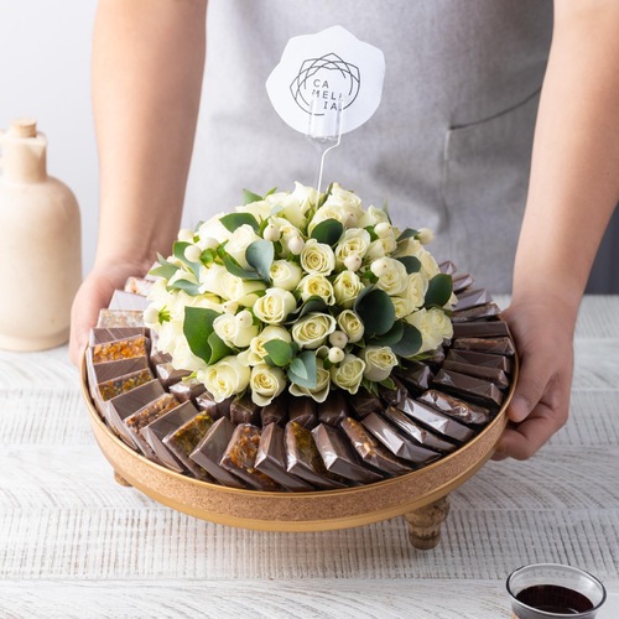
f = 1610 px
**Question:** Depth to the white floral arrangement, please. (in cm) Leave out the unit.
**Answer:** 135

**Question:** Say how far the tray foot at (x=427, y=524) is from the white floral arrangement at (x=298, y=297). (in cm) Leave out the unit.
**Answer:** 23

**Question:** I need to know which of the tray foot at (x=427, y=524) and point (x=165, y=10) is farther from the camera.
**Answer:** point (x=165, y=10)

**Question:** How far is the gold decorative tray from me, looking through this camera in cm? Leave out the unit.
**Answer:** 131

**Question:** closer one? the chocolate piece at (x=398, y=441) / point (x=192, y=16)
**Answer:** chocolate piece at (x=398, y=441)

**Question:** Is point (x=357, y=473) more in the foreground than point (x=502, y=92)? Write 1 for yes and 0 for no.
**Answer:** 1

